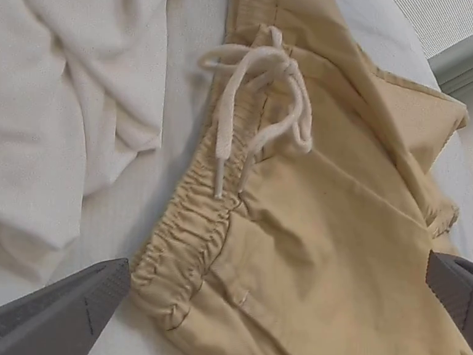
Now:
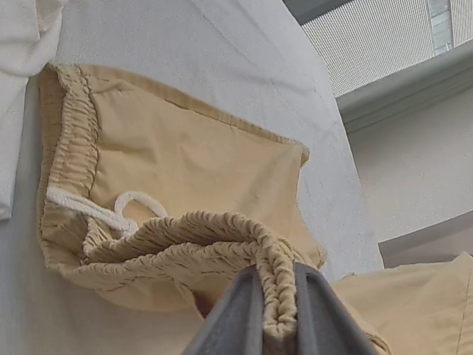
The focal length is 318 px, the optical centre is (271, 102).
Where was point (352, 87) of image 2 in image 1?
[438, 51]
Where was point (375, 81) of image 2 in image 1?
[465, 40]
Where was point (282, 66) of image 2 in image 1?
[380, 21]
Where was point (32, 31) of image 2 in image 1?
out of view
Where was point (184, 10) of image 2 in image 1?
out of view
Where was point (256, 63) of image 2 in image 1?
[360, 14]
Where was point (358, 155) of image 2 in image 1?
hidden
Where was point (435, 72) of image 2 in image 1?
out of view
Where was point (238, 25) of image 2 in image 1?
out of view
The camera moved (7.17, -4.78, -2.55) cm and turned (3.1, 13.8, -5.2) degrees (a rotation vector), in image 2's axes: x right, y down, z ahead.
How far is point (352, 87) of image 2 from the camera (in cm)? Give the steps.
In image 1: (438, 51)
Lens distortion: too large to triangulate
Depth by eye ≈ 200.1 cm
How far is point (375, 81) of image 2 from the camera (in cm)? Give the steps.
In image 1: (465, 40)
Lens distortion: too large to triangulate
Depth by eye ≈ 189.4 cm
